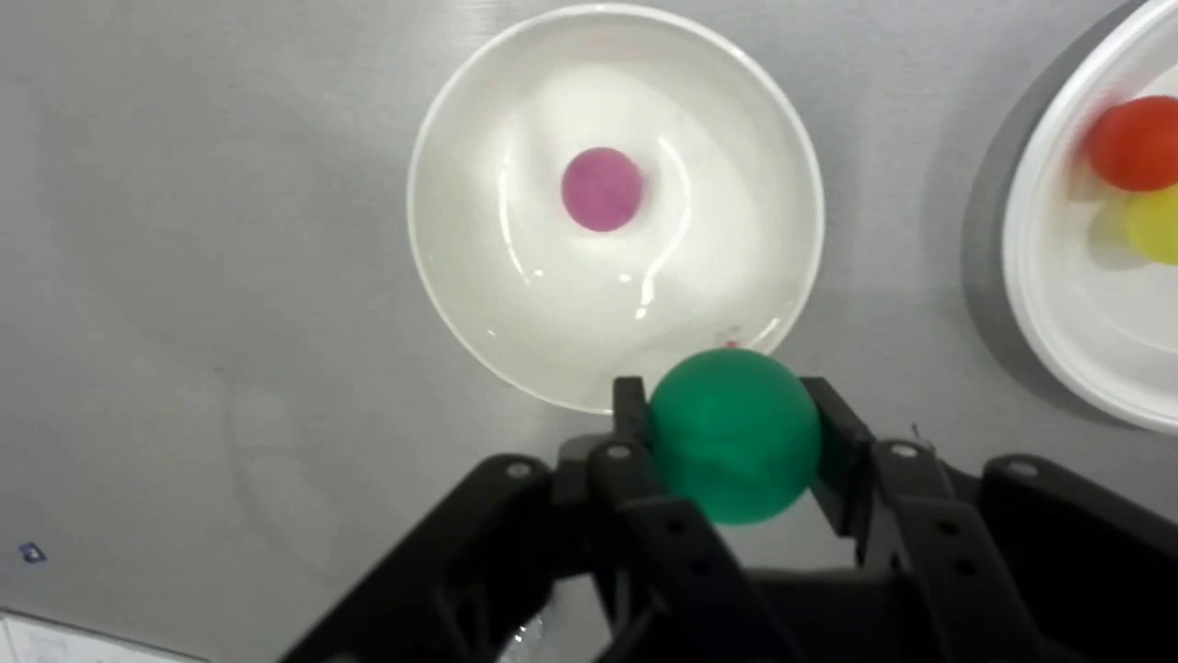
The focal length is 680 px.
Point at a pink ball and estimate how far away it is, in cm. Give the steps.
Location: (603, 189)
Edge pixels: (602, 147), (602, 231)
Size in the image = 231 - 147 = 84 px
Actual size ≈ 3.9 cm
Depth = focal length × actual size / size in the image = 680 × 3.9 / 84 = 31.6 cm
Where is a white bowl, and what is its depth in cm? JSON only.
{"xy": [497, 230], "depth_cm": 33.9}
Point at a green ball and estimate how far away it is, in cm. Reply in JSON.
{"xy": [735, 436], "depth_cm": 14.2}
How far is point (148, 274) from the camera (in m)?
0.42
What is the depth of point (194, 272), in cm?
41.4
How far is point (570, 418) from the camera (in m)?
0.42
